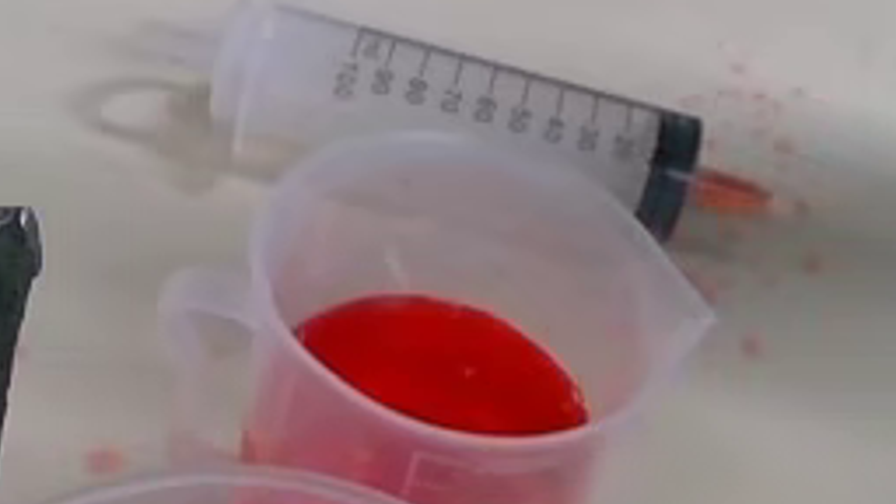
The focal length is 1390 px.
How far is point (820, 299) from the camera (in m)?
0.38
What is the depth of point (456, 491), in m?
0.23
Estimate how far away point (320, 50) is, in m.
0.38
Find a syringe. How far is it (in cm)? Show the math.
Pixel: (299, 78)
Endpoints: (215, 66), (698, 165)
Span in the image = √((698 − 215)² + (165 − 66)²) = 493 px
Real span ≈ 13.4 cm
Depth = focal length × real span / span in the image = 1390 × 13.4 / 493 = 37.8 cm
